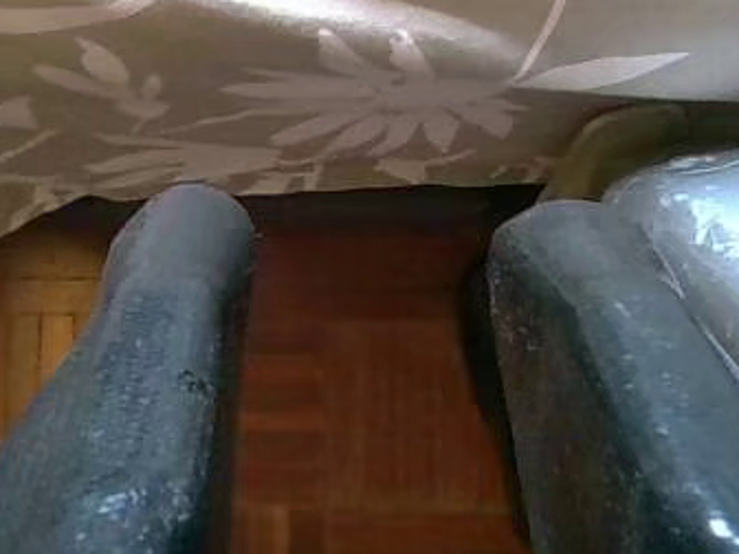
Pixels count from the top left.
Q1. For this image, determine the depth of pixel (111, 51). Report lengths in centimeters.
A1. roughly 21.7 cm

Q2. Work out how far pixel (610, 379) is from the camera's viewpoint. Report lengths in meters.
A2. roughly 0.070 m

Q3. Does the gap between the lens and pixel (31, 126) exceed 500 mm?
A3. no

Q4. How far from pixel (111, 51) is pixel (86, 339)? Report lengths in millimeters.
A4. roughly 165 mm

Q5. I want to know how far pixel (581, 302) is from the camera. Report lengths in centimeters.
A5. roughly 7.9 cm

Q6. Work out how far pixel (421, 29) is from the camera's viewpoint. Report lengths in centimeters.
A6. roughly 20.5 cm

